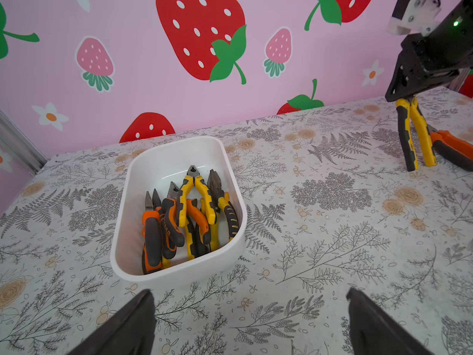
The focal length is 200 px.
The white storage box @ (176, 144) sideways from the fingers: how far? Left 0.149 metres
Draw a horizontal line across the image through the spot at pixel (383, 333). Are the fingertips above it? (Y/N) Y
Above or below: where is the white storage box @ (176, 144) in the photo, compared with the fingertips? Above
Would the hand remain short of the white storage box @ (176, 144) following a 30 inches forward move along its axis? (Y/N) N
